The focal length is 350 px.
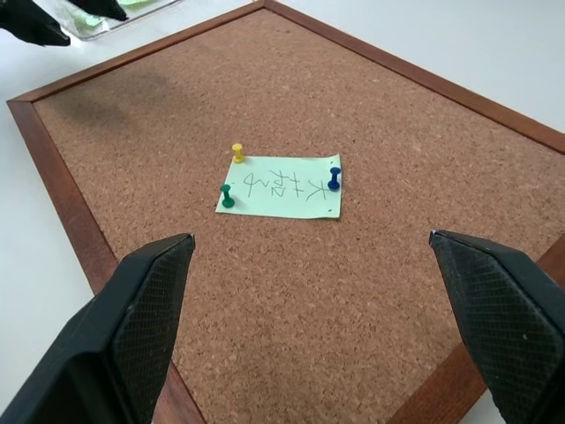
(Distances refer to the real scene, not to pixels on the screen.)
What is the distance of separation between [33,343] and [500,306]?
21.4cm

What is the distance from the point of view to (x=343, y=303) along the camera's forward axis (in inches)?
6.95

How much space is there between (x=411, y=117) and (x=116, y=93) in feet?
0.85

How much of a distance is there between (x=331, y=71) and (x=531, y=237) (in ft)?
0.67

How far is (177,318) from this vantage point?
8.9cm

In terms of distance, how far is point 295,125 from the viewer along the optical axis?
0.872 feet

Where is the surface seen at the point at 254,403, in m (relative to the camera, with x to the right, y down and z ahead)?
(-0.011, 0.085, 0.151)

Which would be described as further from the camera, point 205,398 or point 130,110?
point 130,110

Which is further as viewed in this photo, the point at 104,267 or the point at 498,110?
the point at 498,110

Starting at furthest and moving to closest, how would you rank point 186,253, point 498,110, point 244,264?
point 498,110 > point 244,264 > point 186,253

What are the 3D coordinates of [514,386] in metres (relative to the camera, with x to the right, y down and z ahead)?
(0.046, 0.034, 0.067)

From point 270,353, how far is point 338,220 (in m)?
0.09

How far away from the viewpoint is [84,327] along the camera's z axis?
60 mm

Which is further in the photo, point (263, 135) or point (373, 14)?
point (373, 14)

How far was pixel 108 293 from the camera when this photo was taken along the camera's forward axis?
0.07 m

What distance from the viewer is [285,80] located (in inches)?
12.01

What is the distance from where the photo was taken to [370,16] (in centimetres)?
39.1

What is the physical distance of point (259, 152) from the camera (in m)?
0.25

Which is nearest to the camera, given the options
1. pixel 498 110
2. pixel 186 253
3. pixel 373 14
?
pixel 186 253

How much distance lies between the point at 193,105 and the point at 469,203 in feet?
0.73

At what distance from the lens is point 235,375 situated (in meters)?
0.16

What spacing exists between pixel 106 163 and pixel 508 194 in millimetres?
274

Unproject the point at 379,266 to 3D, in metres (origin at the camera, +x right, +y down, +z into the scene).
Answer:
(0.054, 0.030, 0.188)
